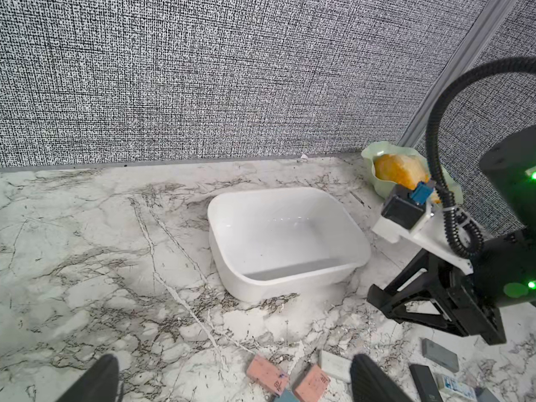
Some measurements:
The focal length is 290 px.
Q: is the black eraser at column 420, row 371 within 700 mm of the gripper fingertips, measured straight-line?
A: Yes
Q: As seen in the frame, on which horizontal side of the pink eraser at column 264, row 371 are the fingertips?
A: left
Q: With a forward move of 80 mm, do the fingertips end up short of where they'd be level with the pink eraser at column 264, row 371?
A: Yes
